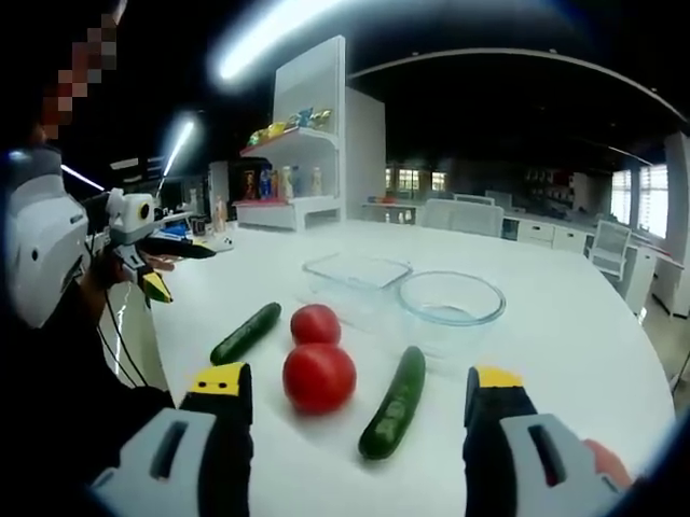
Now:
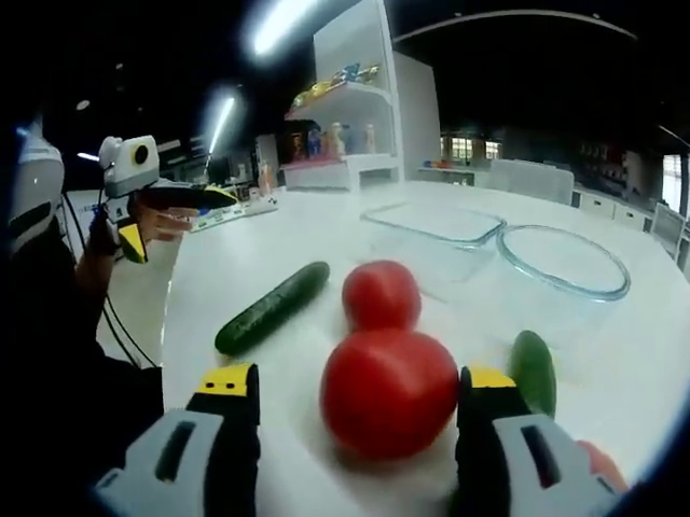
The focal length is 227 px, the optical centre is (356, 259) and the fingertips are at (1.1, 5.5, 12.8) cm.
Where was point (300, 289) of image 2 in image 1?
[262, 323]
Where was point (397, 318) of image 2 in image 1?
[324, 339]
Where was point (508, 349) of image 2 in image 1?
[398, 359]
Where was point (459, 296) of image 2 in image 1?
[370, 325]
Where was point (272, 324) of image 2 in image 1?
[246, 345]
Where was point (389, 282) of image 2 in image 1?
[320, 319]
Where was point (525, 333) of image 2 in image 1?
[411, 348]
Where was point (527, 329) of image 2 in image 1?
[414, 345]
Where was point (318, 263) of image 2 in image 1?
[272, 304]
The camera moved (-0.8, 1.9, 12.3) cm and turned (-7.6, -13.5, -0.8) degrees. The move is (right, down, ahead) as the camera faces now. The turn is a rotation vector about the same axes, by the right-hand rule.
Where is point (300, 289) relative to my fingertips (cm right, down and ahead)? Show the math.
In image 1: (262, 323)
Lens distortion: too large to triangulate
Depth ~ 22.9 cm
Right of the camera ~ -5.8 cm
Down from the camera ~ 3.1 cm
From the fingertips = (right, down, depth) - fingertips = (-5.8, 3.1, 22.9) - (1.1, 5.5, 12.8) = (-6.9, -2.4, 10.1) cm
If I closed now, would that point be between the fingertips? no
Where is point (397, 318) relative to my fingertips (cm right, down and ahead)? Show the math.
In image 1: (324, 339)
Lens distortion: too large to triangulate
Depth ~ 16.3 cm
Right of the camera ~ 3.0 cm
Down from the camera ~ 4.4 cm
From the fingertips = (right, down, depth) - fingertips = (3.0, 4.4, 16.3) - (1.1, 5.5, 12.8) = (1.9, -1.1, 3.5) cm
If I closed now, would that point be between the fingertips? no
